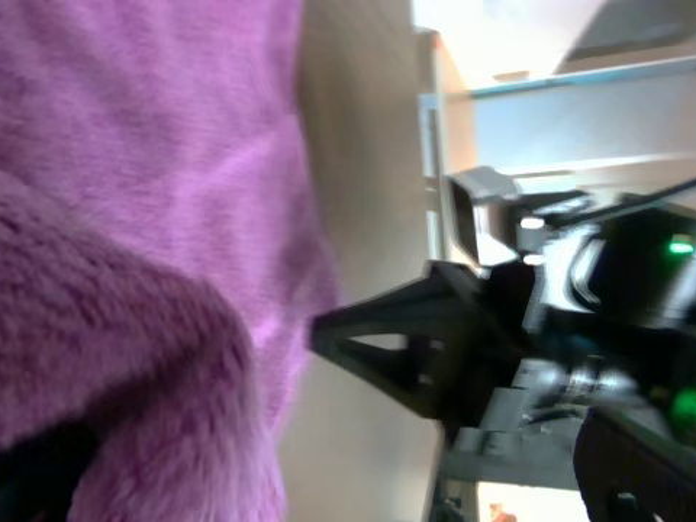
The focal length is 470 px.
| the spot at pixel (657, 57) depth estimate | 2.134 m |
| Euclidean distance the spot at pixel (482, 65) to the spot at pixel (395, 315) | 1.513 m |
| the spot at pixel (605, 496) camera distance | 0.085 m |
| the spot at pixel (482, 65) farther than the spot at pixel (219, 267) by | 1.322 m |
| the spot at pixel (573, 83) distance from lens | 2.386 m |
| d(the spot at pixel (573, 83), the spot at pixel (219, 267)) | 2.648 m |
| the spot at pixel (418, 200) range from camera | 0.766 m |
